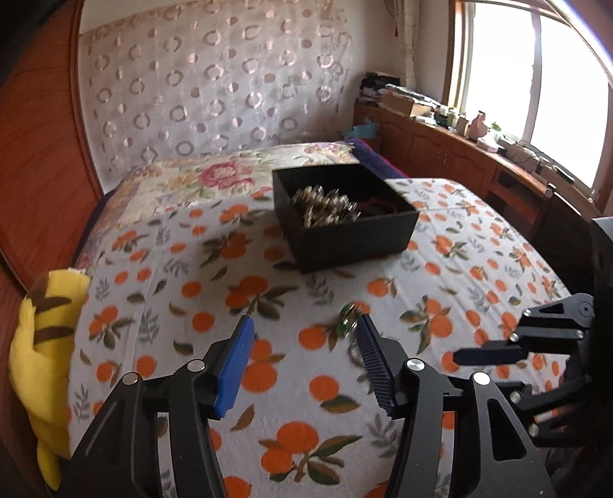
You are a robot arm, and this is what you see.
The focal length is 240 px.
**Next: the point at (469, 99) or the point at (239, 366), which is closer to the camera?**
point at (239, 366)

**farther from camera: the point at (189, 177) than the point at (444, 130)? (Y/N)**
N

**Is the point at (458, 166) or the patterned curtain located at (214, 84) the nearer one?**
point at (458, 166)

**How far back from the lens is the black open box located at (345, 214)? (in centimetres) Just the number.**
20.1

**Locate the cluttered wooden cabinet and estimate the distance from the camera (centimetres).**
(452, 145), 114.4 centimeters

